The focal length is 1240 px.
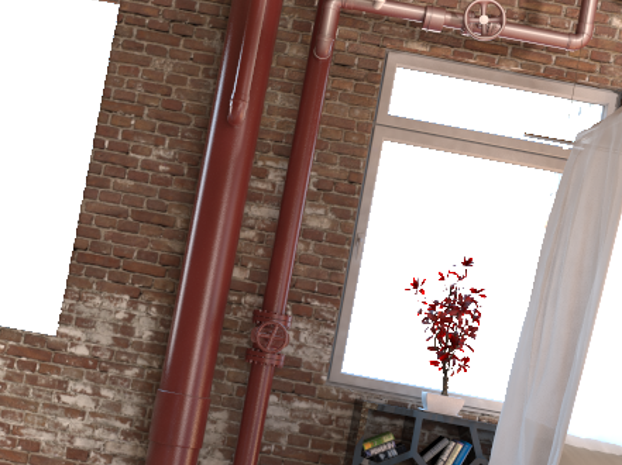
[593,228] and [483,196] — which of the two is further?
[483,196]

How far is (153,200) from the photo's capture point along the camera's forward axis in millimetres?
6407

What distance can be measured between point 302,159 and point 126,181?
93 cm

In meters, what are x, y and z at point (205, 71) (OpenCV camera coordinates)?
(-0.56, -0.84, 6.49)

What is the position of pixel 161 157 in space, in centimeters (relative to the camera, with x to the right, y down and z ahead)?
(-78, -39, 643)

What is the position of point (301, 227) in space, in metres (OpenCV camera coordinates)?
(-0.05, -0.02, 6.48)

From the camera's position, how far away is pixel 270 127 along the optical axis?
21.3 ft

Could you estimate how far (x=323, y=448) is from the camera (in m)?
6.39

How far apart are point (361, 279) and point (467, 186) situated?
747mm

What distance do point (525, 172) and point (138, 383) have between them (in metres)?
2.32

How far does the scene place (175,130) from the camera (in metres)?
6.45

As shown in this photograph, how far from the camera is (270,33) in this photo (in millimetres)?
6262

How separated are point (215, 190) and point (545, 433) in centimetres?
213

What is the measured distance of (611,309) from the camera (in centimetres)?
529

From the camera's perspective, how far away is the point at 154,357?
634 cm

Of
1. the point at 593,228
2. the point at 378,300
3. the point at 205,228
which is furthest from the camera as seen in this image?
the point at 378,300

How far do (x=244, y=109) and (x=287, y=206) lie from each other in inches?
21.4

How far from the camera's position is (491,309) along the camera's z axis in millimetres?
6627

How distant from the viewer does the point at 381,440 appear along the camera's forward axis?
613 centimetres

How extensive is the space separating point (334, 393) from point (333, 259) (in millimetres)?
693

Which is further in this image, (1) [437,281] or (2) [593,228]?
(1) [437,281]

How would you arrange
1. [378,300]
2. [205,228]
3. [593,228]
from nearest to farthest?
[593,228], [205,228], [378,300]

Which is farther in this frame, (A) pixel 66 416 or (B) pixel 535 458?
(A) pixel 66 416
